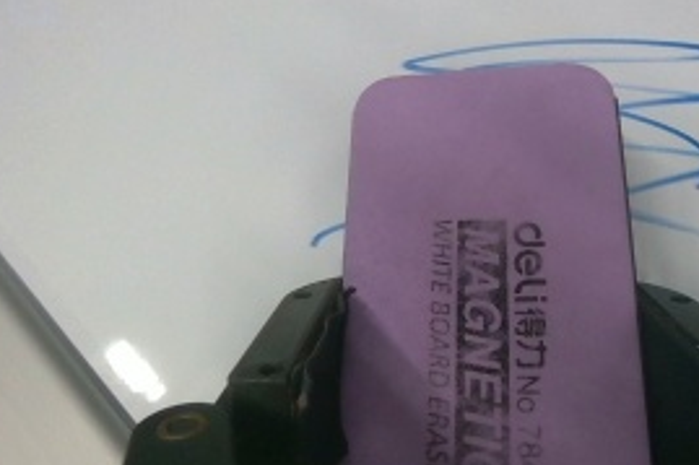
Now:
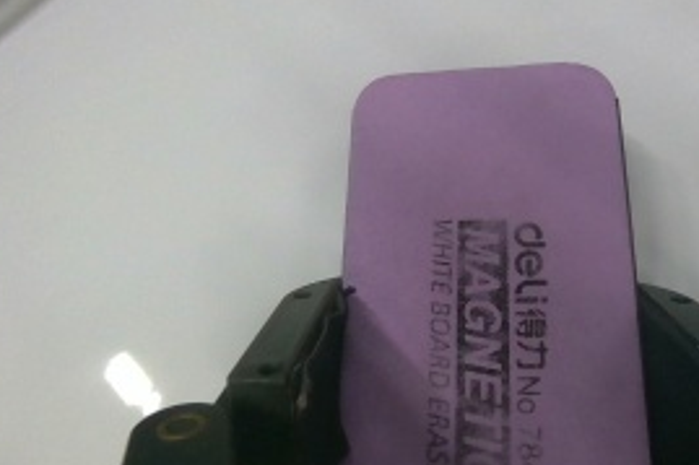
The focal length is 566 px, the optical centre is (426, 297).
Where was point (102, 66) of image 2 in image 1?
out of view
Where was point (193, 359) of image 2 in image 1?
[167, 143]
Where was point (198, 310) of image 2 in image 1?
[173, 105]
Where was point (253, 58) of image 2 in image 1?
out of view
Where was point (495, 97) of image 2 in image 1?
moved
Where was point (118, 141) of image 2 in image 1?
out of view
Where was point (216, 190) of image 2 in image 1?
[191, 14]
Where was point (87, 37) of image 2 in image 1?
out of view
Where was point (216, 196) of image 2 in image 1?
[191, 18]
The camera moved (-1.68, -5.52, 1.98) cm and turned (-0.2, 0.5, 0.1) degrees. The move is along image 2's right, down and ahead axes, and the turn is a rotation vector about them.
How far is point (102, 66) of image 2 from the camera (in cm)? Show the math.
Match in image 1: out of view, so can't triangulate
Estimated depth ≈ 15.6 cm
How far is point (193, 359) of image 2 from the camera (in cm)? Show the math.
Match in image 1: (167, 143)
Lens distortion: small
With the camera's turn undone = (167, 143) rotated by (0.2, -0.5, -0.1) degrees = (160, 141)
Shift in y = 141 − 359 = -218 px
Pixels from centre = 141 − 297 = -156 px
Depth = (focal length × move down − pixels from centre × move ahead) / shift = (566 × (-5.52) − (-156) × 1.98) / (-218) = (-3124.32 − (-308.88)) / (-218) = -2815.44 / (-218) = 12.9 cm
